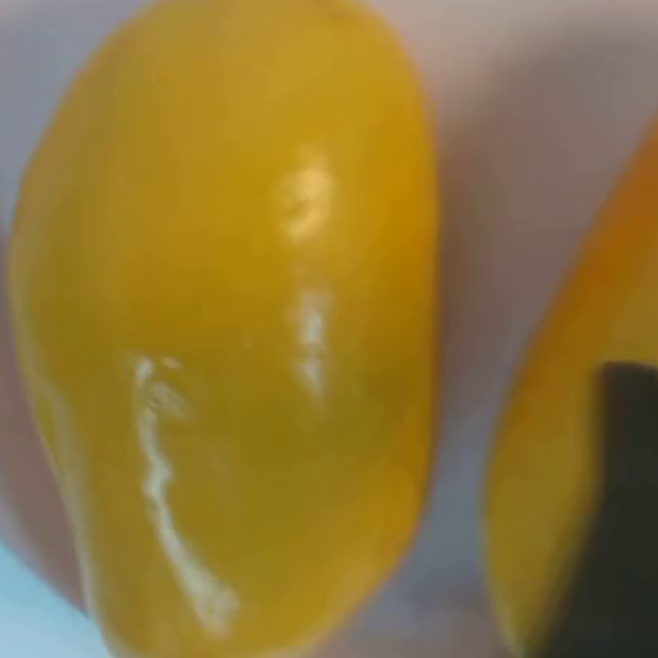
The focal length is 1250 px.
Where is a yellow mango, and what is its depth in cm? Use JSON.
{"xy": [219, 256], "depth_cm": 17.0}
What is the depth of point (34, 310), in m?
0.186
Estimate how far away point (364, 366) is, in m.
0.181
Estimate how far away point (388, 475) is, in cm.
19.2
